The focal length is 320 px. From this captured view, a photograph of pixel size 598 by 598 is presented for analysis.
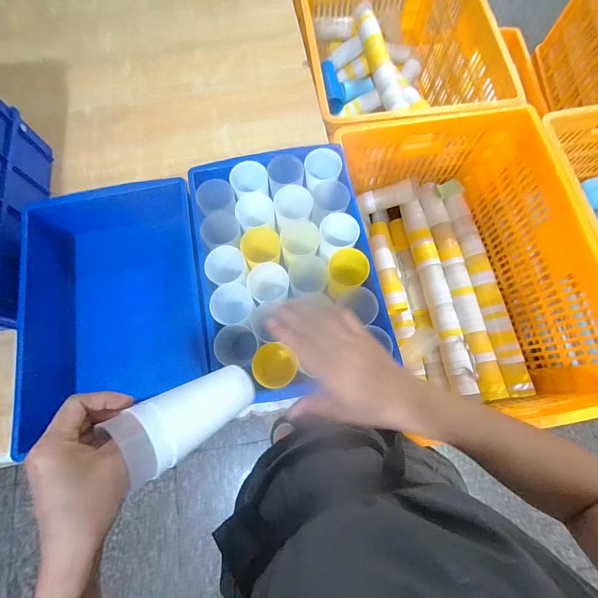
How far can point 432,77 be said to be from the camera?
43.16 inches

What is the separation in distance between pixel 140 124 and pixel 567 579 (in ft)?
3.072

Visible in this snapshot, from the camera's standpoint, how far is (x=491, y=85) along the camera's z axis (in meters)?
0.824

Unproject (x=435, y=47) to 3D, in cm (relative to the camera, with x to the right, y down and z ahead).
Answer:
(45.4, -83.4, 106.3)

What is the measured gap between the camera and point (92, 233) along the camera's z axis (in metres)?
0.600

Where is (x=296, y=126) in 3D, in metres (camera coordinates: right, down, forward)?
(-0.007, -0.385, 0.715)

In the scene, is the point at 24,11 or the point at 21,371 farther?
the point at 24,11

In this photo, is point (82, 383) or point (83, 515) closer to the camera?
point (83, 515)

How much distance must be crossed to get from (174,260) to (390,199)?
601 mm

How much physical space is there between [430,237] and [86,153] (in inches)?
33.93

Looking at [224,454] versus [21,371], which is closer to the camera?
[21,371]

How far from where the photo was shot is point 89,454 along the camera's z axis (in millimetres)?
253

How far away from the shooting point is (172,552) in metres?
1.135

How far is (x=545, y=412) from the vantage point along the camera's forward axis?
0.592 meters

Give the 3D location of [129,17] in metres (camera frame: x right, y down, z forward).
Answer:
(-0.458, -0.762, 0.867)

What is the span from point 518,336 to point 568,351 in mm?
131

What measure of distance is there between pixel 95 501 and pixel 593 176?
137.0 centimetres

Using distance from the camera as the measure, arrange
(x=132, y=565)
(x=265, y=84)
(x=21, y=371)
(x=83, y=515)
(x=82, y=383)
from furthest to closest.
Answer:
(x=132, y=565) → (x=265, y=84) → (x=82, y=383) → (x=21, y=371) → (x=83, y=515)

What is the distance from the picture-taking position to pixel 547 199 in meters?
0.706

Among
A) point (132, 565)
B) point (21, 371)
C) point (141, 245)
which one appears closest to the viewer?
point (21, 371)

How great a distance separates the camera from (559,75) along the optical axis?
1200 mm

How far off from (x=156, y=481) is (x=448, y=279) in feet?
3.946

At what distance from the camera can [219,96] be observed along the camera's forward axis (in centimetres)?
74.5
